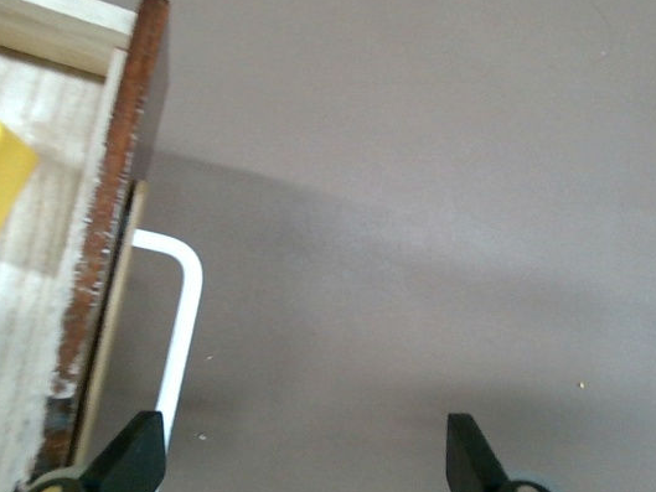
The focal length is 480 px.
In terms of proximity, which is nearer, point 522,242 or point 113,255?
point 113,255

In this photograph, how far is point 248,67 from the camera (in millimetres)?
362

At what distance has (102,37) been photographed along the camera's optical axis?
0.623 ft

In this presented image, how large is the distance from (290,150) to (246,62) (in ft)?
0.240

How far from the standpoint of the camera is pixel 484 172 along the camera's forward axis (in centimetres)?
40.2

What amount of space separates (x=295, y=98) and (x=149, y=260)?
161 mm

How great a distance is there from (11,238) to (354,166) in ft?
0.772

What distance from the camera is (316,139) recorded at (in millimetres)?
370

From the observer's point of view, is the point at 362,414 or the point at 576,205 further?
the point at 576,205

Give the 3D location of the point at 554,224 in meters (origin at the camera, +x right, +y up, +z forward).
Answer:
(0.198, 0.018, 0.415)

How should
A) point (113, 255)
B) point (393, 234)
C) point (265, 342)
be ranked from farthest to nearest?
point (393, 234) → point (265, 342) → point (113, 255)

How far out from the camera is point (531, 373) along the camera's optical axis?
0.398 metres

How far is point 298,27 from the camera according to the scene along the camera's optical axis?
1.226 ft

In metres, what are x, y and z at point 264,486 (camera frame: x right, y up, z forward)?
(-0.045, -0.173, 0.340)

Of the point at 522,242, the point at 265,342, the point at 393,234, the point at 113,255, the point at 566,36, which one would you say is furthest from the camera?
the point at 566,36

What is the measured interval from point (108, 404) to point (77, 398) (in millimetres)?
184

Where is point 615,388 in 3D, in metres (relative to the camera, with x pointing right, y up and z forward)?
(0.256, -0.127, 0.417)

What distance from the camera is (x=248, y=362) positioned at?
13.57 inches

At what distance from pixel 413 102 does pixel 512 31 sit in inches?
4.73

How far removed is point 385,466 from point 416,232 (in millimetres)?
183

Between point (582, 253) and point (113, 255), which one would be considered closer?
point (113, 255)

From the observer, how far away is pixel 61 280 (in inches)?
8.55

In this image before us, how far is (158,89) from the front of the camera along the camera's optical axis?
0.608ft
